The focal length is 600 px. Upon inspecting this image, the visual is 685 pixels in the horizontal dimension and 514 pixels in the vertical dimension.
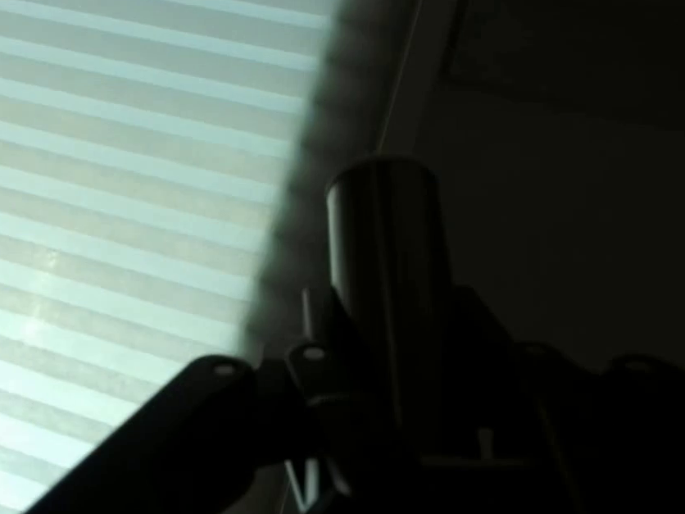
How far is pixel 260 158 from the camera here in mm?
671

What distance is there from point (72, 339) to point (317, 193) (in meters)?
0.314

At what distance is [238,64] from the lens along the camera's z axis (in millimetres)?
692

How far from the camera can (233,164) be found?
669mm

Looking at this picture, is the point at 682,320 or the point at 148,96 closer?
the point at 682,320

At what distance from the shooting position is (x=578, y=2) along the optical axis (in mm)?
617

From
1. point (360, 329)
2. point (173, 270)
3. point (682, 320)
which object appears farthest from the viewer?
point (173, 270)

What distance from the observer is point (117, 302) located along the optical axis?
2.096 feet

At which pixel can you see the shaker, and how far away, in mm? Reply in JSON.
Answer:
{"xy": [389, 230], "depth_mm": 154}

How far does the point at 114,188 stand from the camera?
66.1 cm

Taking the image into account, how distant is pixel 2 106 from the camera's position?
2.237 ft

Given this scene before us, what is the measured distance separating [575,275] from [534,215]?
0.068 metres

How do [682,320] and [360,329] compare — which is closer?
[360,329]

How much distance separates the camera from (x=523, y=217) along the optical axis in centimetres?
60.5

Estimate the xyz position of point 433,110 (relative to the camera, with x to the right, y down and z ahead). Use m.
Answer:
(0.091, -0.150, 0.627)

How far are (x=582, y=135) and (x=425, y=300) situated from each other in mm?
533

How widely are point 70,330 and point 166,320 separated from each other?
4.28 inches

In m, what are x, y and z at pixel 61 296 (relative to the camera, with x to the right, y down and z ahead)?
(-0.312, 0.044, 0.639)
